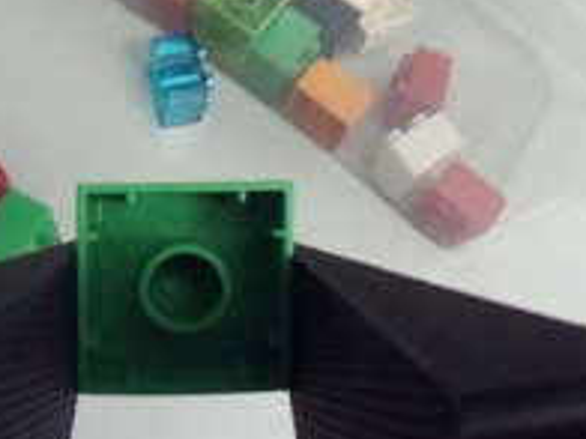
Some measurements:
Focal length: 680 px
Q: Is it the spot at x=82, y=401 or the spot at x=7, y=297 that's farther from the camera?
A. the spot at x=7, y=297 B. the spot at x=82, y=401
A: B. the spot at x=82, y=401
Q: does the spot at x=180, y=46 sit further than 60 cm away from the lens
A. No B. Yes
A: A. No
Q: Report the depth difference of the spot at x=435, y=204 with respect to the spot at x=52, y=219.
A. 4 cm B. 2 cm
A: A. 4 cm
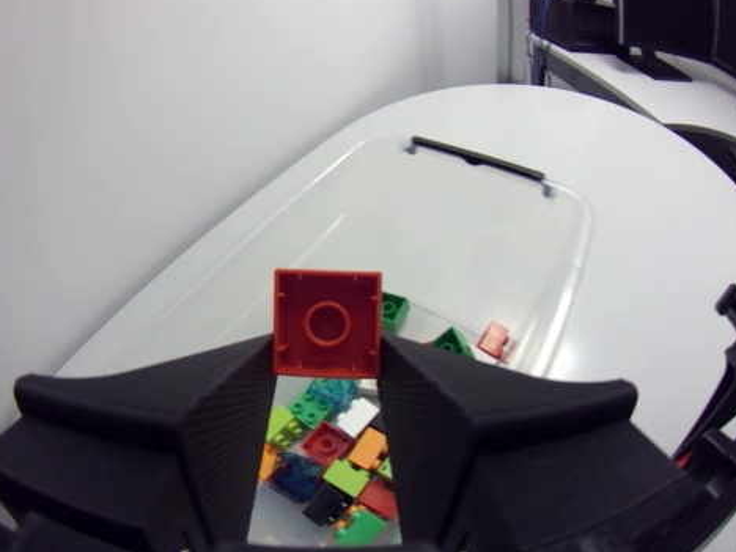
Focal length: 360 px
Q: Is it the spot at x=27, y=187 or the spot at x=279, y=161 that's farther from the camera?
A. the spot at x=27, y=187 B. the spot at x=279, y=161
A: B. the spot at x=279, y=161
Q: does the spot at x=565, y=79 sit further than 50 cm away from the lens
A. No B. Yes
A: B. Yes
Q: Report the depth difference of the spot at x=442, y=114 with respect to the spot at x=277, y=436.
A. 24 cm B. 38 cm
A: B. 38 cm
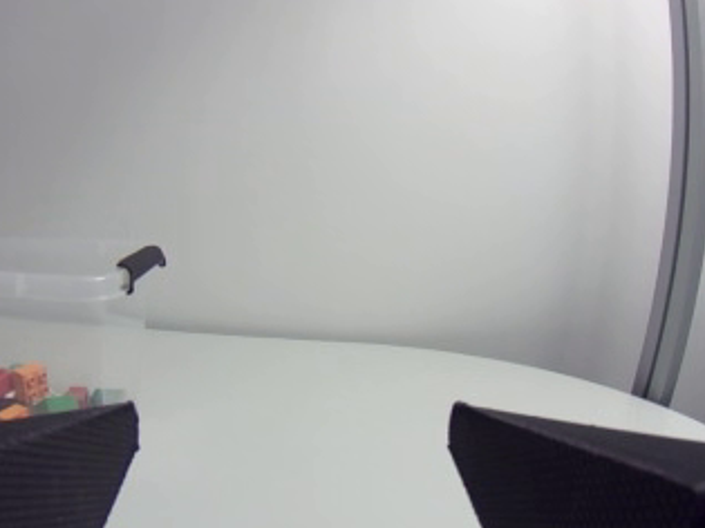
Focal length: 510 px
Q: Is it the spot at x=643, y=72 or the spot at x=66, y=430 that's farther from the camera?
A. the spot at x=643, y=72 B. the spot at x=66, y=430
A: A. the spot at x=643, y=72
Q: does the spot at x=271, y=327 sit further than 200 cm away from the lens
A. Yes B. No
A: B. No
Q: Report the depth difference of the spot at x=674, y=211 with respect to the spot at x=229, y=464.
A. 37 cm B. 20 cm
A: B. 20 cm
